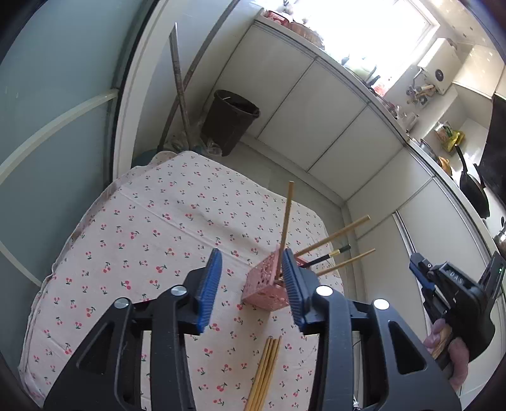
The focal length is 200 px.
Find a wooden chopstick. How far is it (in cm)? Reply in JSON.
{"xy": [288, 207], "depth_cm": 29.3}
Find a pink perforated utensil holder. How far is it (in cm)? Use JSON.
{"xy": [261, 291], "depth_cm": 28.4}
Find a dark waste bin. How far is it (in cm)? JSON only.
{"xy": [231, 114], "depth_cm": 82.9}
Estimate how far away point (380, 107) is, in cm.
87.6
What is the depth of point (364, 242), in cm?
102.7
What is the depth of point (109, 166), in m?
0.303
